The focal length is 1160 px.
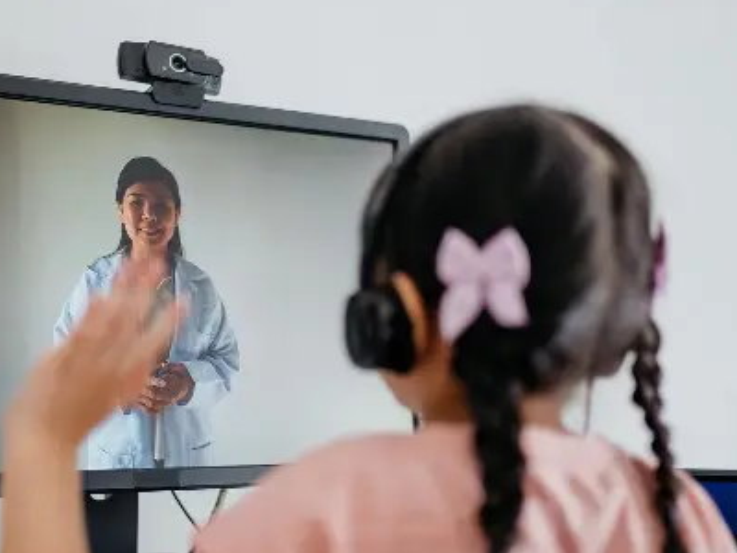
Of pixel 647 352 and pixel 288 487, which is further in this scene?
pixel 647 352

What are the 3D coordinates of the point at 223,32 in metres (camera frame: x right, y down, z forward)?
(-0.15, -0.25, 1.18)

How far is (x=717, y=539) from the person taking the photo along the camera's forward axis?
592 mm

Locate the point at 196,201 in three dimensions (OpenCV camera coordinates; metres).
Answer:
(-0.14, -0.06, 0.93)

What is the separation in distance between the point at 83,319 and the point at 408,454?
0.16 m

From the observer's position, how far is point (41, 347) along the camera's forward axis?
2.80 feet

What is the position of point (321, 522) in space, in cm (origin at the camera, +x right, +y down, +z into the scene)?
(-2, 10, 49)

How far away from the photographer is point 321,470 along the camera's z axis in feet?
1.66

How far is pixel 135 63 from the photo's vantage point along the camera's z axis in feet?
3.03

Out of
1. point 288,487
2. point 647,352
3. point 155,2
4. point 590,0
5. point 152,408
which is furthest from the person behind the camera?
point 590,0

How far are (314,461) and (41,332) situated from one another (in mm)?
413

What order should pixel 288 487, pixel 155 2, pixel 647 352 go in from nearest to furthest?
pixel 288 487, pixel 647 352, pixel 155 2

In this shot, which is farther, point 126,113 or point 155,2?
point 155,2

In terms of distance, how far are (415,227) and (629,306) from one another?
0.36 ft

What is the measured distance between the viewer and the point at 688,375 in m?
1.45

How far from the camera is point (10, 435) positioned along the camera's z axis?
52 centimetres

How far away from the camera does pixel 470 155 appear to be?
0.53m

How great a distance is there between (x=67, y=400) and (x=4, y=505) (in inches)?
2.1

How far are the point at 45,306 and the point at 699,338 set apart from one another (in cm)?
89

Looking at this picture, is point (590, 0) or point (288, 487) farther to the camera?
point (590, 0)

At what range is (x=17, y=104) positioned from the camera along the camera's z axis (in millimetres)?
867

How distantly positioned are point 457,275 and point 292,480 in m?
0.12

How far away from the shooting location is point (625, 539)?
529mm
